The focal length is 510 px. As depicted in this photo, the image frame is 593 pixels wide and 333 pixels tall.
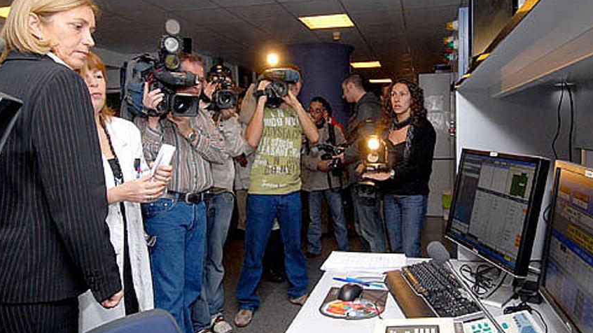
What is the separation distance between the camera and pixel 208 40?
640 cm

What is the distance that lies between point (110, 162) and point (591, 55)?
1.46 meters

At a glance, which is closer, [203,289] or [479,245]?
[479,245]

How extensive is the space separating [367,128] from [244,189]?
1246 mm

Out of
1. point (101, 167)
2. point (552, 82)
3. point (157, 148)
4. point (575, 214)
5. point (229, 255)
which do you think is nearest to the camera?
point (575, 214)

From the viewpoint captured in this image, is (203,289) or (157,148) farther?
(203,289)

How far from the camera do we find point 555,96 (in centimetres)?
192

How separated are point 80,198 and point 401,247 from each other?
187cm

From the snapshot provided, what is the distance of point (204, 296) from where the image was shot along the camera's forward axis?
269 cm

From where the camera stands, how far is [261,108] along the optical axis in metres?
2.87

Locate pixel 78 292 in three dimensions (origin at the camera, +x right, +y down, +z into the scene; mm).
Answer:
(-571, 330, 1319)

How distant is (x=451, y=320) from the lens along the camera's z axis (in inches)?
43.2

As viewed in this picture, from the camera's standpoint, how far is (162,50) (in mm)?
2126

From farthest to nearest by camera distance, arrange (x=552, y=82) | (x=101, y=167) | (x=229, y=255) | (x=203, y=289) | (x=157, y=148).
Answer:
1. (x=229, y=255)
2. (x=203, y=289)
3. (x=157, y=148)
4. (x=552, y=82)
5. (x=101, y=167)

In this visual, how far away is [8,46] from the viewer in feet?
4.42

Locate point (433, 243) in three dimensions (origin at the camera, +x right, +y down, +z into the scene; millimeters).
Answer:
(464, 261, 1714)

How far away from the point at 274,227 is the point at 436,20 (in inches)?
127

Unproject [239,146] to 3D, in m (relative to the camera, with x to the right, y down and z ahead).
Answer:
(-0.32, -0.11, 2.84)

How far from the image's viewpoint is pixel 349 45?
6853 millimetres

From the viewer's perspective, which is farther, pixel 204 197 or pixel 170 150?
pixel 204 197

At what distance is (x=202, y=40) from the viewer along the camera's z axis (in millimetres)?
6381

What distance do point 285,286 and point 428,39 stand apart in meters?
4.34

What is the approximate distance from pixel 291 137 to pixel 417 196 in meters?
0.84
